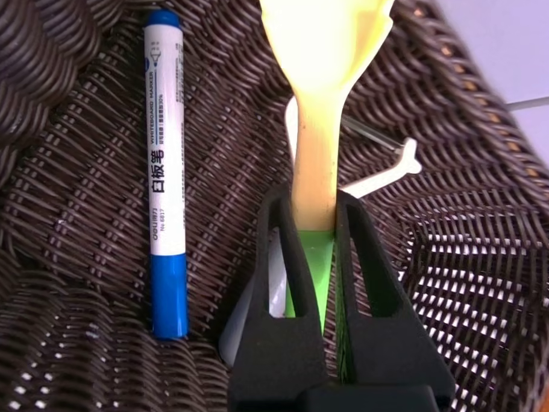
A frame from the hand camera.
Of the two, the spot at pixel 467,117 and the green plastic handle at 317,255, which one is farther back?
The spot at pixel 467,117
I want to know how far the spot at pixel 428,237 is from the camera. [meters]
0.271 meters
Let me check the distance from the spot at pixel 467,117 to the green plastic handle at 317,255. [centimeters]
9.8 centimeters
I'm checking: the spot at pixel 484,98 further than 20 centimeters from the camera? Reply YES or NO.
NO
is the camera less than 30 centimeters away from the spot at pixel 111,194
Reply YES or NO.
YES
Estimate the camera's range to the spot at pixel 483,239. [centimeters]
23.8 centimeters
